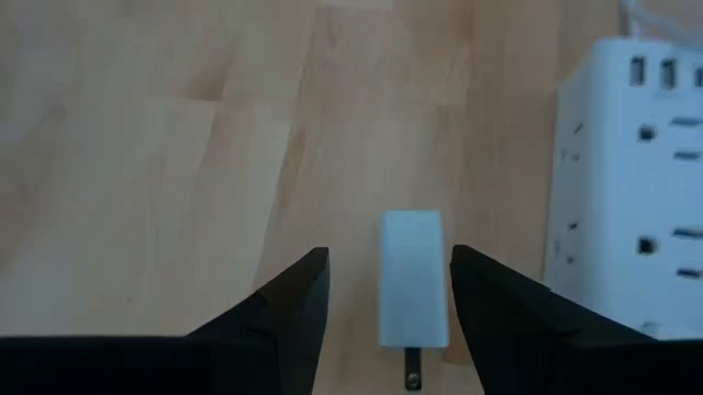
> camera to the strip seen at (637, 187) distance pls
A: 4 centimeters
B: 7 centimeters
C: 11 centimeters
D: 3 centimeters
C
> Depth to the small white adapter block seen at (412, 275), please.
A: 6 centimeters
B: 22 centimeters
C: 12 centimeters
C
> 41 centimeters: is the surface at (86, 224) farther than that from the camera?
A: No
B: Yes
A
